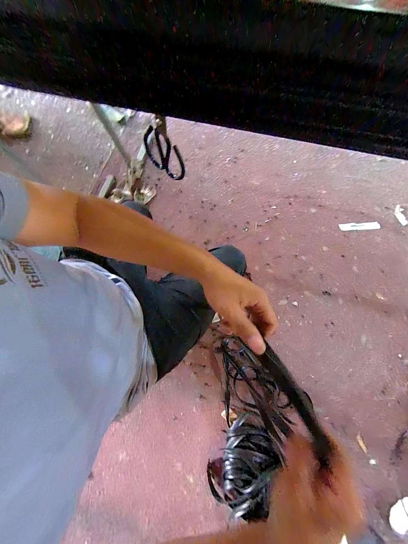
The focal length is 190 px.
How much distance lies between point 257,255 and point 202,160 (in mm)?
763

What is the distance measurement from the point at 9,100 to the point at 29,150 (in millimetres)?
526

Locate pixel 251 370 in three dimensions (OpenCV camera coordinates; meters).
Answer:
(0.237, 0.493, 0.944)

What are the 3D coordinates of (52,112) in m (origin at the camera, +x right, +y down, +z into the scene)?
(-1.146, -1.202, 1.422)

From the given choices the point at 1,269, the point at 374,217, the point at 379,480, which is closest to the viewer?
the point at 1,269

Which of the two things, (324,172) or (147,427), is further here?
(324,172)

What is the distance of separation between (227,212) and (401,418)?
4.498ft

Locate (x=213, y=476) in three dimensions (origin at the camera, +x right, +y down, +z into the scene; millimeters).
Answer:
(44, 912, 841)

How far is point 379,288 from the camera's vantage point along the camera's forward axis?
103.8 centimetres

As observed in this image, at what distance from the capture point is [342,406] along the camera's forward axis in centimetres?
92.5

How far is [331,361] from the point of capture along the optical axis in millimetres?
967

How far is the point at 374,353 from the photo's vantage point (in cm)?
96.3

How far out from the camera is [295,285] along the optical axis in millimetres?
1055

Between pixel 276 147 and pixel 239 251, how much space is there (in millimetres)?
1041

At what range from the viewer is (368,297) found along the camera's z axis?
1.03 m

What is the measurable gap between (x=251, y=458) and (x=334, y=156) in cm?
176.3

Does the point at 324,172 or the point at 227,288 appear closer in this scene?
the point at 227,288

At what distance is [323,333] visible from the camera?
1005mm

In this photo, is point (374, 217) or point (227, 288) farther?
point (374, 217)

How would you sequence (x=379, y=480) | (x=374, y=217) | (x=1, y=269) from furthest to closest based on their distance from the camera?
1. (x=374, y=217)
2. (x=379, y=480)
3. (x=1, y=269)

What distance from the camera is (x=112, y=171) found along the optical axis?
4.192 feet

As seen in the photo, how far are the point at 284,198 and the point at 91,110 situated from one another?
1412 mm

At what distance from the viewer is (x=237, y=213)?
118.2cm
